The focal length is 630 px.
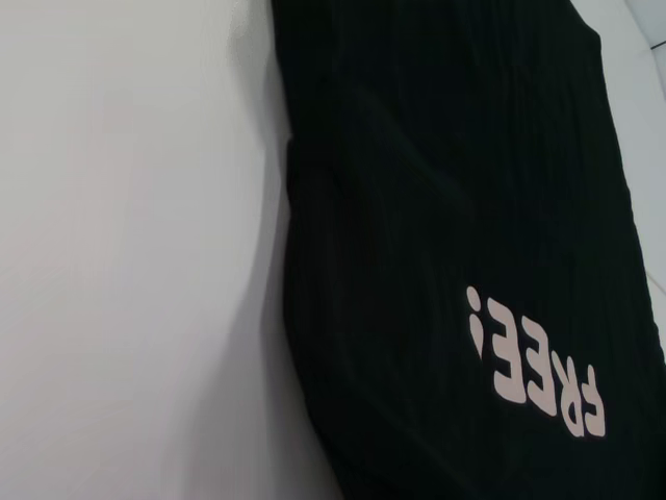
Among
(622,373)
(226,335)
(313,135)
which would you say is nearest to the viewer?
(226,335)

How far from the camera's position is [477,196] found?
366 millimetres

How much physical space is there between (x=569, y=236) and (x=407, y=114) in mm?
209

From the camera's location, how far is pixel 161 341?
178mm

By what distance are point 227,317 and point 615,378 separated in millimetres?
363

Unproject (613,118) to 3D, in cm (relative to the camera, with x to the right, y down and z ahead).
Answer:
(31.9, -15.1, 71.0)

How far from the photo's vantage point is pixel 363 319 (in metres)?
0.235

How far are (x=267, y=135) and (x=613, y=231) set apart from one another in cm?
42.2

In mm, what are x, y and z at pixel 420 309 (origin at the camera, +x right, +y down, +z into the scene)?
(41, 24, 276)

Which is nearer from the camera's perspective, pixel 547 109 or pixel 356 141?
pixel 356 141

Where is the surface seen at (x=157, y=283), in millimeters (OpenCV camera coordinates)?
(-48, 9, 182)

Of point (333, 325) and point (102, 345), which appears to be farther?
point (333, 325)

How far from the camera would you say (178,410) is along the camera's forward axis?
17.5 centimetres

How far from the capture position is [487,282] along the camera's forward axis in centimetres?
34.5

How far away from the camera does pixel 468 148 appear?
14.77 inches

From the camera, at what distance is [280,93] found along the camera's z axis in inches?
10.06

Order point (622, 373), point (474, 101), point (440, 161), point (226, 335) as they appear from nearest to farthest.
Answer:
point (226, 335), point (440, 161), point (474, 101), point (622, 373)

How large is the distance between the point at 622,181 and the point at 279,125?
0.498 meters

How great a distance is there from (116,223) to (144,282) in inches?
0.72

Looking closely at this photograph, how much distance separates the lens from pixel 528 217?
0.419 metres

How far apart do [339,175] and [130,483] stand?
0.130 m

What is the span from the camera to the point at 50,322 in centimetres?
15.5

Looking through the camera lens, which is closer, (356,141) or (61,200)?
(61,200)
